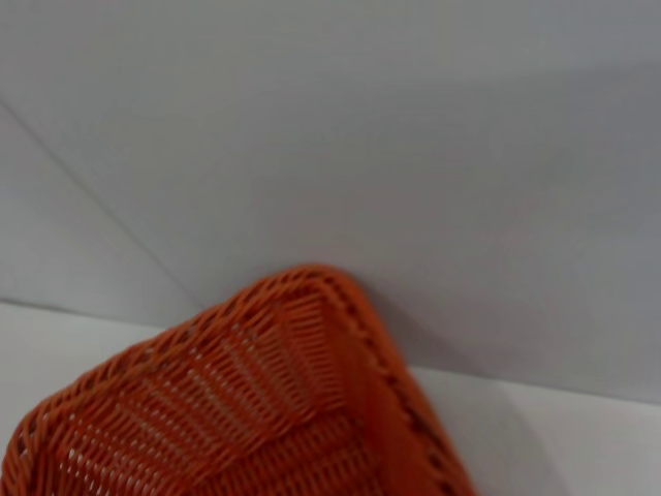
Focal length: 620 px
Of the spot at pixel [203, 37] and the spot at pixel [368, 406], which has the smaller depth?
The spot at pixel [203, 37]
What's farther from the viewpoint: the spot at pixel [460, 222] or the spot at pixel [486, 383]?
The spot at pixel [486, 383]
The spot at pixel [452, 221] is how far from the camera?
25.3 cm
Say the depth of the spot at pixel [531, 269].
26.3 cm
